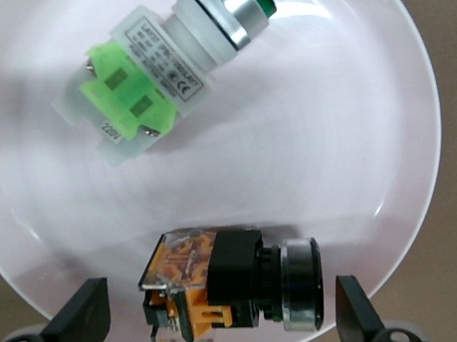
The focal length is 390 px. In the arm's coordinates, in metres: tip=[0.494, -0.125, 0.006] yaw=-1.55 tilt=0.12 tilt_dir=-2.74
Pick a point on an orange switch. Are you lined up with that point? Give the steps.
Orange switch: at (230, 285)
Spot straight below the gripper: (221, 283)
Offset right in the picture ≈ 0.004 m
Offset up in the picture ≈ 0.012 m
Picture right, in the arm's axes = (cos(yaw), sin(yaw)) = (cos(-1.55), sin(-1.55)) = (0.021, -1.000)
Picture up, in the arm's axes = (-sin(yaw), cos(yaw)) = (1.000, 0.021)
Move = offset right × picture right + offset up × picture up = 0.004 × (0.021, -1.000) + 0.012 × (1.000, 0.021) = (0.012, -0.004) m
New position = tip + move = (0.494, -0.125) + (0.012, -0.004) = (0.506, -0.129) m
Distance to move = √(0.012² + (-0.004)²) = 0.013 m
Lined up (within 0.02 m)? 0.013 < 0.02, so yes
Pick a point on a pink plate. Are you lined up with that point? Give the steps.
Pink plate: at (374, 102)
Spot straight below the gripper: (221, 283)
Offset right in the picture ≈ 0.065 m
Offset up in the picture ≈ 0.075 m
Picture right, in the arm's axes = (cos(yaw), sin(yaw)) = (cos(-1.55), sin(-1.55)) = (0.021, -1.000)
Picture up, in the arm's axes = (-sin(yaw), cos(yaw)) = (1.000, 0.021)
Move = offset right × picture right + offset up × picture up = 0.065 × (0.021, -1.000) + 0.075 × (1.000, 0.021) = (0.076, -0.063) m
New position = tip + move = (0.494, -0.125) + (0.076, -0.063) = (0.570, -0.188) m
Distance to move = √(0.076² + (-0.063)²) = 0.099 m
Lined up (within 0.02 m)? 0.099 ≥ 0.02, so no
